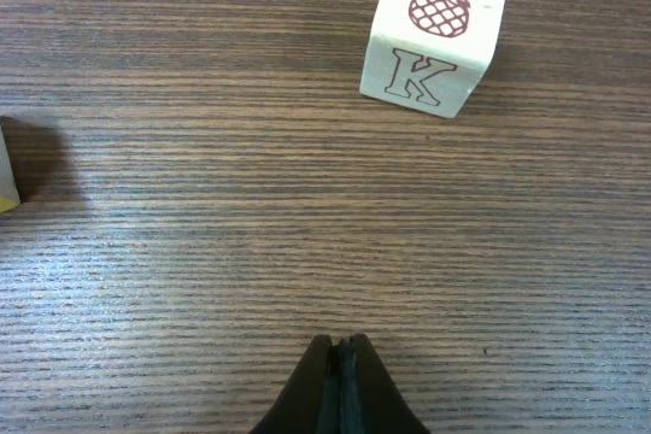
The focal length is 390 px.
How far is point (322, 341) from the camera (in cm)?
8.8
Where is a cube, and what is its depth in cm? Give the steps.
Pixel: (434, 35)
Opposite edges: (370, 38), (490, 61)
Size in pixels = sqrt((490 - 370)**2 + (61 - 38)**2) = 122 px
Actual size ~ 3.0 cm
Distance from the camera = focal length * actual size / size in pixels = 390 * 3.0 / 122 = 9.6 cm
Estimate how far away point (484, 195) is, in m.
0.12
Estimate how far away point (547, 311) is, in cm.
11.0
